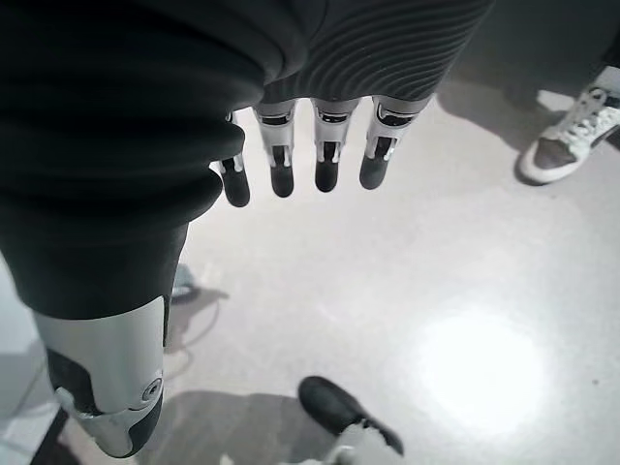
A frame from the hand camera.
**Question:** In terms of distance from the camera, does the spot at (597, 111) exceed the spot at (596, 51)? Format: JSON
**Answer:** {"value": false}

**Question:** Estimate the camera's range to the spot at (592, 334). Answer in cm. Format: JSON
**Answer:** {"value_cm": 55.2}

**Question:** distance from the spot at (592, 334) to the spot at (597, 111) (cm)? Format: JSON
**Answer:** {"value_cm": 42.0}

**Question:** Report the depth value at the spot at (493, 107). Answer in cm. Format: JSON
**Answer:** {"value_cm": 75.4}

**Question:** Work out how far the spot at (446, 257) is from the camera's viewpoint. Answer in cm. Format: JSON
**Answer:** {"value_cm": 63.7}

